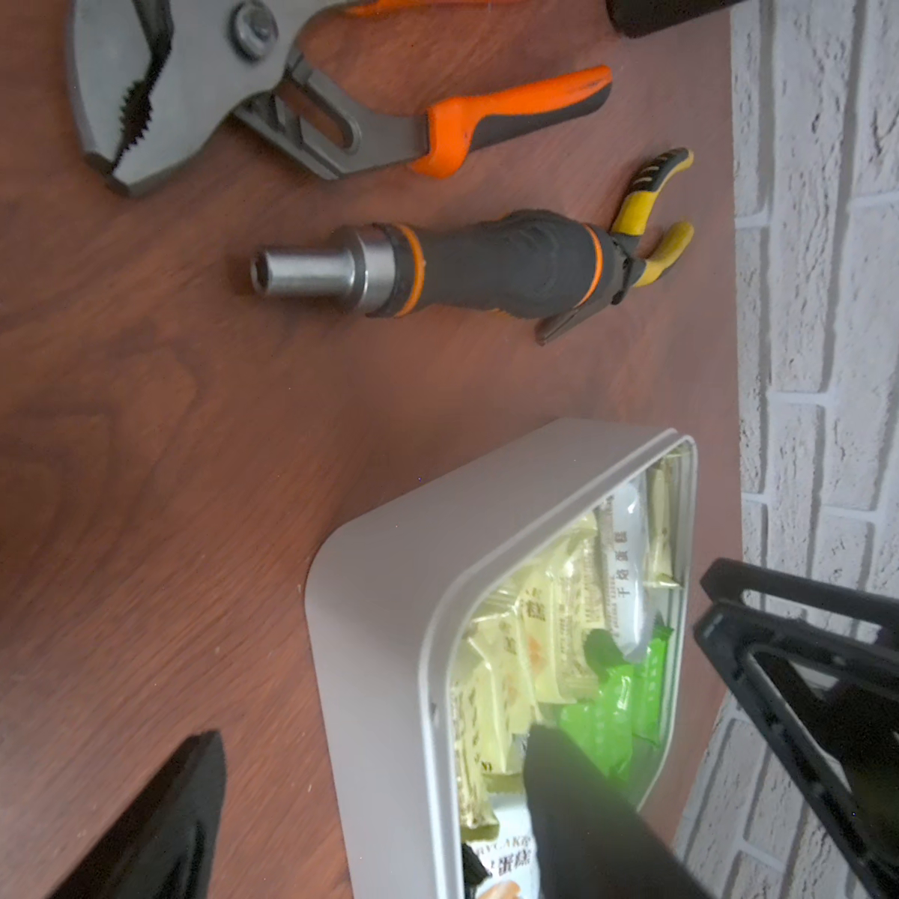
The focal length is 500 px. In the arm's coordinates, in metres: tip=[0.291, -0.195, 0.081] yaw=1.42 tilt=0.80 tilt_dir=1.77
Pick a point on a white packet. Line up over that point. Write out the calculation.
White packet: at (498, 855)
Where the gripper would land: (215, 608)
Error right in the image: about 0.076 m
Error up in the image: about -0.103 m
Image right, in the arm's axes = (cos(yaw), sin(yaw)) = (cos(1.42), sin(1.42)) = (0.150, 0.989)
Image up, in the arm's axes = (-sin(yaw), cos(yaw)) = (-0.989, 0.150)
Move = error right * image right + error up * image up = 0.076 * (0.150, 0.989) + (-0.103) * (-0.989, 0.150) = (0.113, 0.060) m
New position = tip + move = (0.291, -0.195) + (0.113, 0.060) = (0.404, -0.135) m
Distance to move = sqrt(0.113^2 + 0.060^2) = 0.128 m
Lined up before the move (within 0.02 m)? 0.128 >= 0.02, so no
